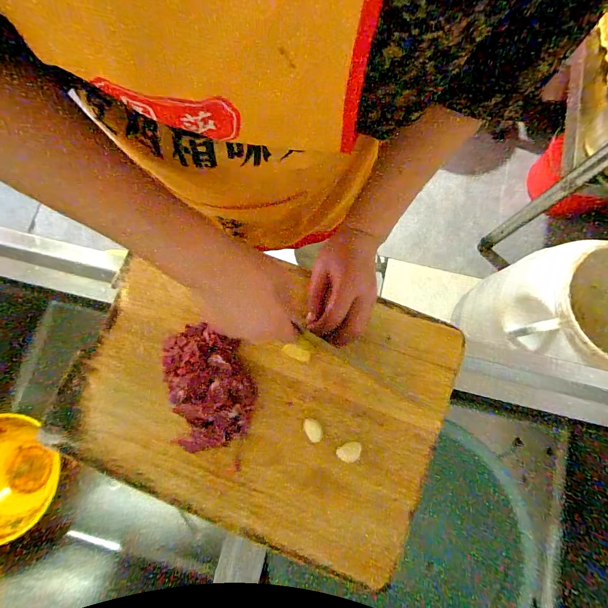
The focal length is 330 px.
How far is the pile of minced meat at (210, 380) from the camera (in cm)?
38.7
